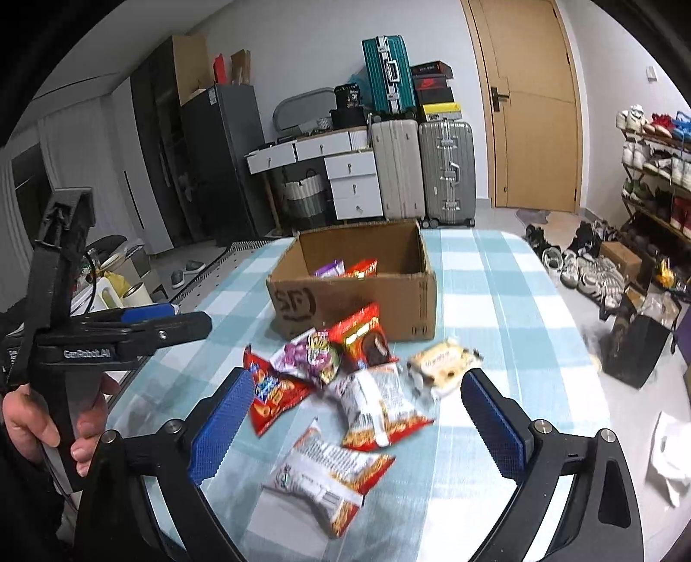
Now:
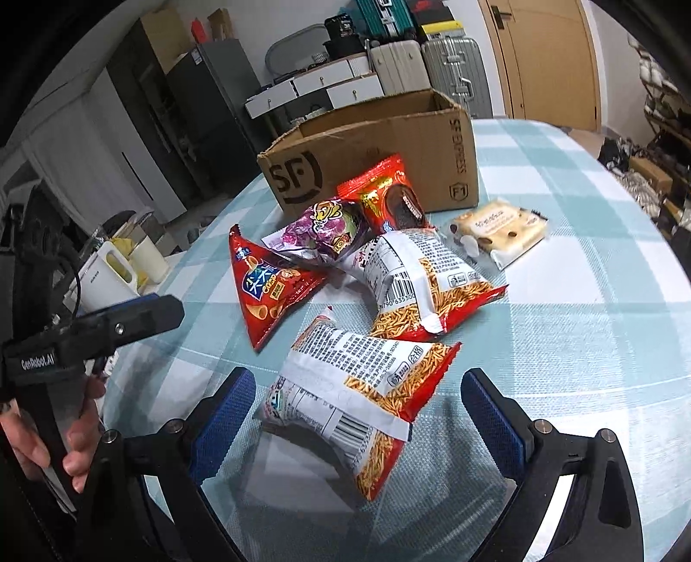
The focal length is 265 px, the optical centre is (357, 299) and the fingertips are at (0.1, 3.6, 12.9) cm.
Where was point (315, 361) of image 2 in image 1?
[311, 460]
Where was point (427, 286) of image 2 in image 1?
[381, 418]
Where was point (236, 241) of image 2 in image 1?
[250, 358]
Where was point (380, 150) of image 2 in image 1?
[362, 298]
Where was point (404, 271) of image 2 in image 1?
[367, 410]
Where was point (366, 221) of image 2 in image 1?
[346, 357]
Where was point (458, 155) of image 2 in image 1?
[422, 307]
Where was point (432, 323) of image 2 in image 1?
[382, 439]
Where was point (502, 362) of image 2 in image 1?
[426, 464]
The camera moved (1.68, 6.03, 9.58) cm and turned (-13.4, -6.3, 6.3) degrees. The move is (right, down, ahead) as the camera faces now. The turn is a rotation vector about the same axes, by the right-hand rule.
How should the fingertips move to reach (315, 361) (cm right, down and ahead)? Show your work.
Match in image 1: (311, 460)
Lens distortion: too large to triangulate
Depth ≈ 12.9 cm
Right of the camera = (x − centre x) × depth ÷ focal length = (315 − 357) × 12.9 ÷ 265 = -2.0 cm
Down from the camera = (y − centre y) × depth ÷ focal length = (361 − 299) × 12.9 ÷ 265 = 3.0 cm
Offset = (right, down, depth) − fingertips = (-2.0, 3.0, 12.9) − (0.1, 3.6, 12.9) = (-2.1, -0.6, 0.0) cm
Between the fingers? maybe
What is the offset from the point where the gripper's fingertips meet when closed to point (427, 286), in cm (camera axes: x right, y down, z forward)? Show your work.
Match in image 1: (381, 418)
Lens distortion: too large to triangulate
Depth ≈ 15.6 cm
Right of the camera = (x − centre x) × depth ÷ focal length = (427 − 357) × 15.6 ÷ 265 = 4.1 cm
Down from the camera = (y − centre y) × depth ÷ focal length = (286 − 299) × 15.6 ÷ 265 = -0.8 cm
Offset = (right, down, depth) − fingertips = (4.1, -0.8, 15.6) − (0.1, 3.6, 12.9) = (4.0, -4.4, 2.7) cm
Between the fingers? no
